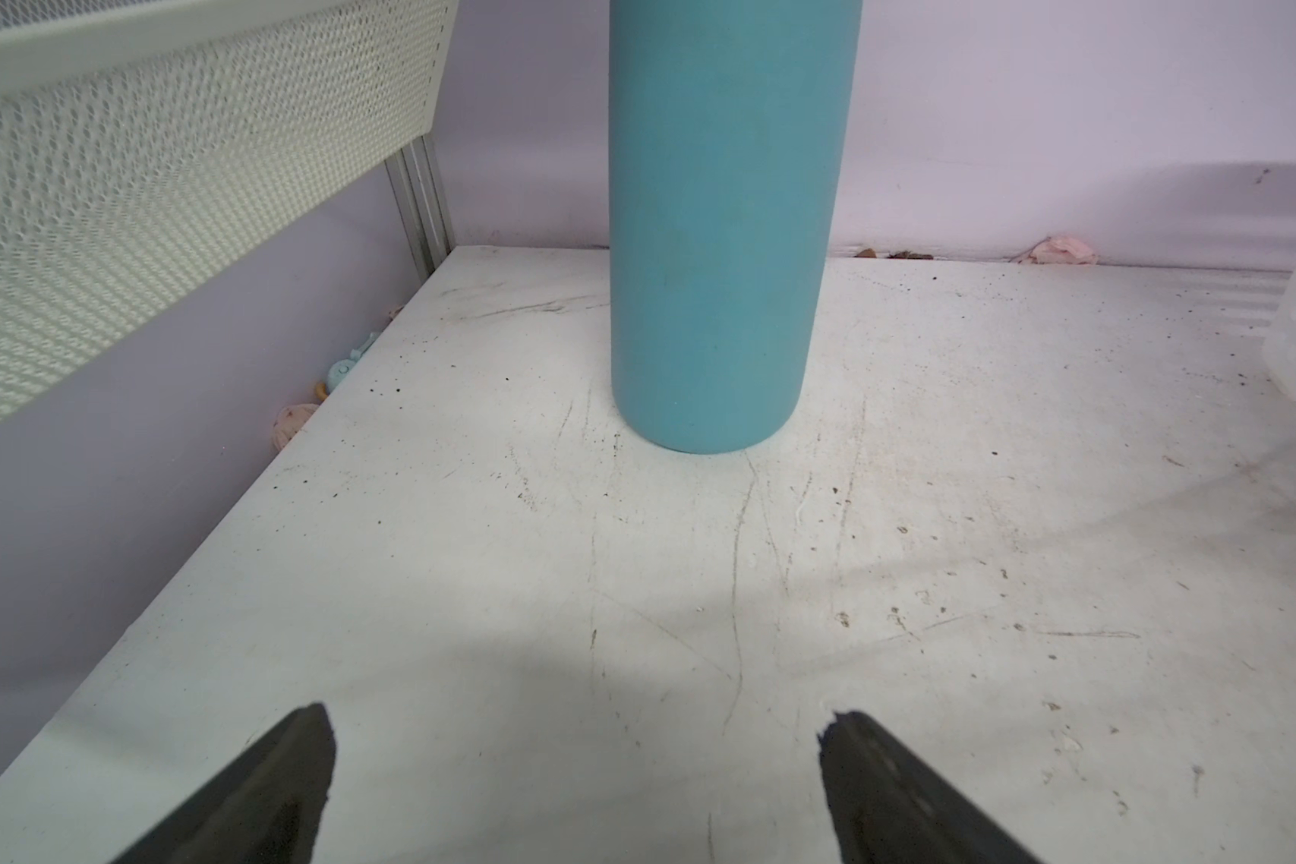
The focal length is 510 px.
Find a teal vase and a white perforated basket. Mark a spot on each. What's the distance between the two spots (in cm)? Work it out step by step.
Teal vase: pixel (730, 74), depth: about 15.6 cm
White perforated basket: pixel (98, 143), depth: about 10.1 cm
Offset in the image plane: about 14.9 cm
Depth offset = 15.6 - 10.1 = 5.5 cm
Distance = sqrt(offset in the image plane^2 + depth offset^2) = sqrt(14.9^2 + 5.5^2) = 15.9 cm
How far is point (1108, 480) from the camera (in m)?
0.233
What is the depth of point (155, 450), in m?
0.255
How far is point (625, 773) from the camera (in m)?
0.173
